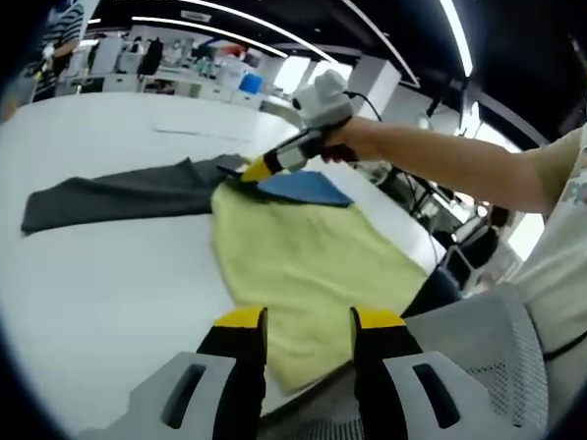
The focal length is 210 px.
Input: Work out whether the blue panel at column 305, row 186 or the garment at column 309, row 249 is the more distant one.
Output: blue panel
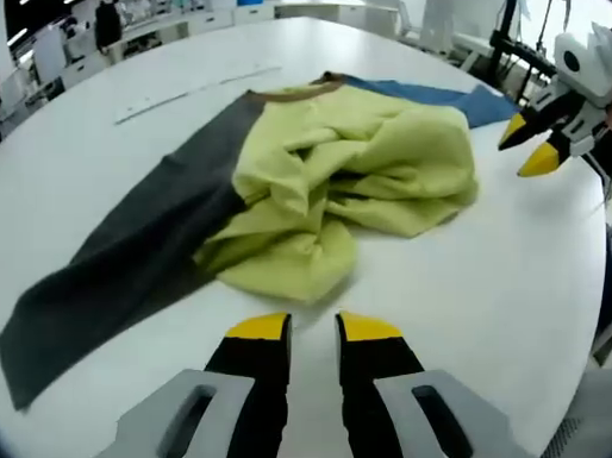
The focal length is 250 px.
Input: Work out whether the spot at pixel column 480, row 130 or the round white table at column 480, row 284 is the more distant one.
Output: spot at pixel column 480, row 130
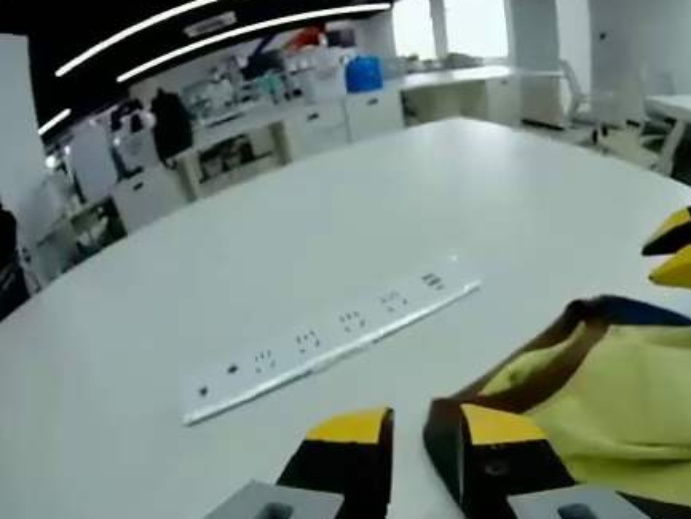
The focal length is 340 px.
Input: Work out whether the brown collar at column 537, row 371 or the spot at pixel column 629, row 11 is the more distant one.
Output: spot at pixel column 629, row 11
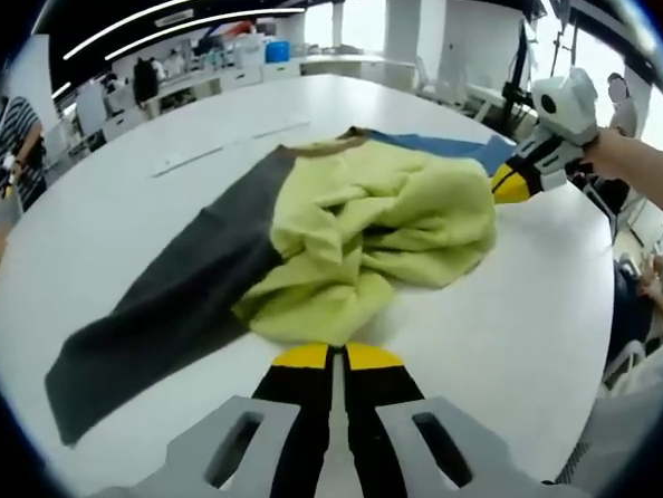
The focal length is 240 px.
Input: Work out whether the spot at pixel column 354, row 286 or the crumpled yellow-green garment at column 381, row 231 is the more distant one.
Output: crumpled yellow-green garment at column 381, row 231
